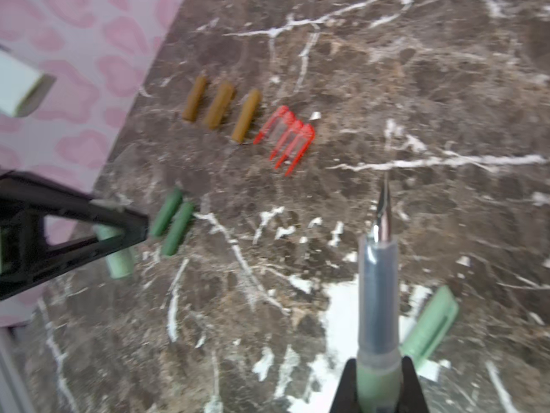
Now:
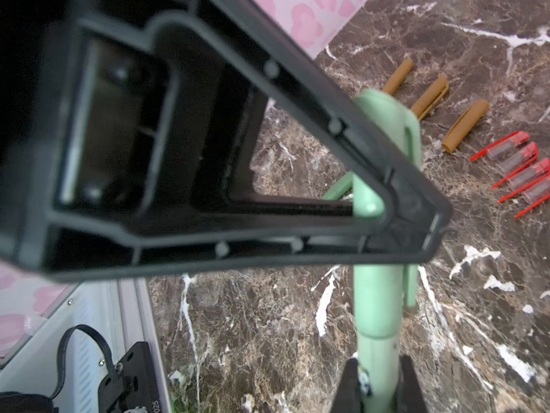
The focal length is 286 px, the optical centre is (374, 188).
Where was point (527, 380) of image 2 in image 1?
[308, 291]
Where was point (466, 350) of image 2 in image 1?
[271, 292]
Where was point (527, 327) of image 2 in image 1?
[304, 253]
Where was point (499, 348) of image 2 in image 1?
[290, 278]
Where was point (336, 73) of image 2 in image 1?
[153, 109]
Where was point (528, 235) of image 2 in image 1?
[297, 184]
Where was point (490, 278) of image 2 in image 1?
[279, 229]
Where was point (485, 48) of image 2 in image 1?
[255, 46]
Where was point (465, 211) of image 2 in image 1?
[258, 186]
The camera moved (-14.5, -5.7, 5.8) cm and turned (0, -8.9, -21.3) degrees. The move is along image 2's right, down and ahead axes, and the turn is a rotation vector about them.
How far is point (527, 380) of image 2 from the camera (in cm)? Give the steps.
Same point in image 1: (308, 291)
Lens distortion: small, but non-square pixels can throw off triangulation
Depth ≈ 18.8 cm
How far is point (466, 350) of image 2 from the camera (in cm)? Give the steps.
Same point in image 1: (271, 292)
Lens distortion: small, but non-square pixels can throw off triangulation
Depth ≈ 20.9 cm
